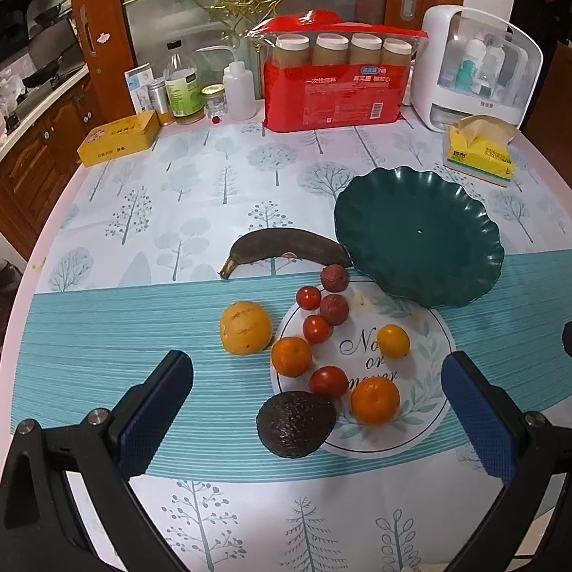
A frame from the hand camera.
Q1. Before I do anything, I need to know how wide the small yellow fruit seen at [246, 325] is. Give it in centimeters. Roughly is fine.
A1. My estimate is 5 cm.

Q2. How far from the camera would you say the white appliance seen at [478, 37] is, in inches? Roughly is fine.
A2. Estimated at 17 in.

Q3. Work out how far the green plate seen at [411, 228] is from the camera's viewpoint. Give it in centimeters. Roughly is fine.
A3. Depth: 39 cm.

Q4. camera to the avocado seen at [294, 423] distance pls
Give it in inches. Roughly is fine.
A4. I'd estimate 9 in.

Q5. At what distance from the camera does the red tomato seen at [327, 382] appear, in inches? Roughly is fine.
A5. Looks like 10 in.

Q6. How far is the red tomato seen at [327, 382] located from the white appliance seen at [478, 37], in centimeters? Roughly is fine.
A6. My estimate is 73 cm.

